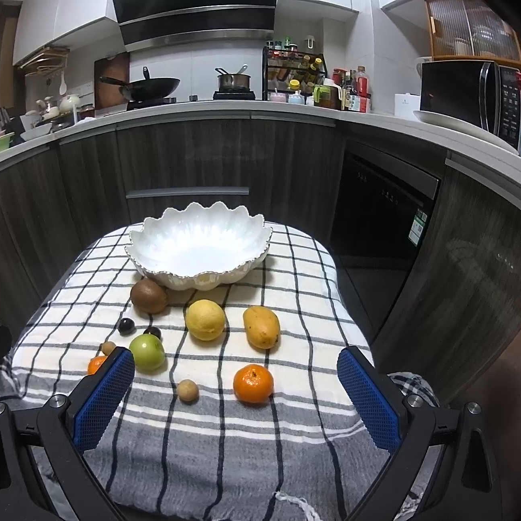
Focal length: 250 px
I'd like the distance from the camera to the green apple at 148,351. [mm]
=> 281 mm
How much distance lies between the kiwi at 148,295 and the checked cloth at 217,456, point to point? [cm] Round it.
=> 25 cm
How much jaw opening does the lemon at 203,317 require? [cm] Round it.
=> 5 cm
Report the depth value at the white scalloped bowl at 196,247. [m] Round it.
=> 0.54 m
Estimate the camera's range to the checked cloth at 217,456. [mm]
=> 213 mm
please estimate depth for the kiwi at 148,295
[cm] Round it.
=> 37 cm
